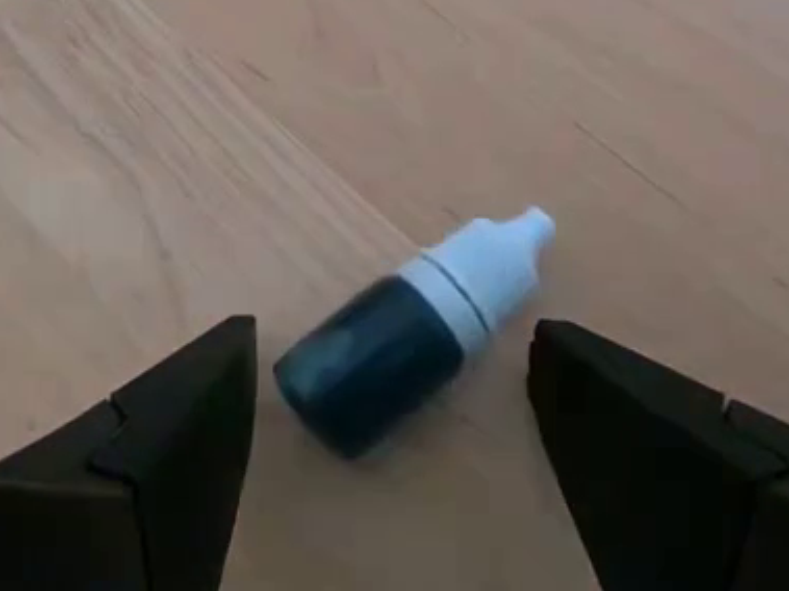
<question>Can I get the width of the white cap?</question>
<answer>1.5 cm</answer>
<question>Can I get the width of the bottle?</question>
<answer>1.7 cm</answer>
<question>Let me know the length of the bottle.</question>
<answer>5.2 cm</answer>
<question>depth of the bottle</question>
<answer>9.7 cm</answer>
